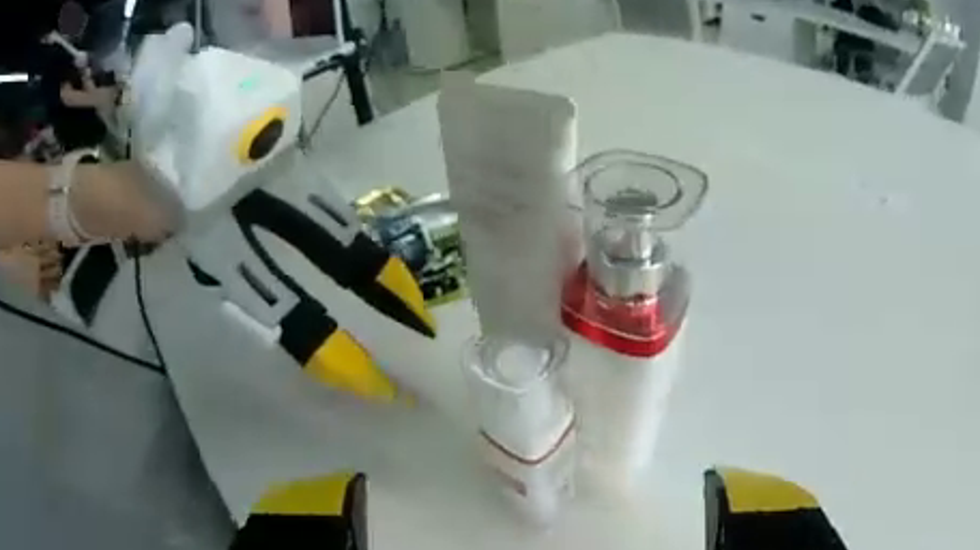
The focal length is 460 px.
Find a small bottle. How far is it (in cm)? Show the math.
Pixel: (626, 295)
Opposite edges: (562, 311), (683, 329)
Span in the image = sqrt((683 - 562)^2 + (329 - 311)^2) = 122 px
True span: about 3.9 cm
Depth = focal length * true span / span in the image = 460 * 3.9 / 122 = 14.7 cm
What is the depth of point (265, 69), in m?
0.15
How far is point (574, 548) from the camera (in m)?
0.20
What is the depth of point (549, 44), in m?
2.55
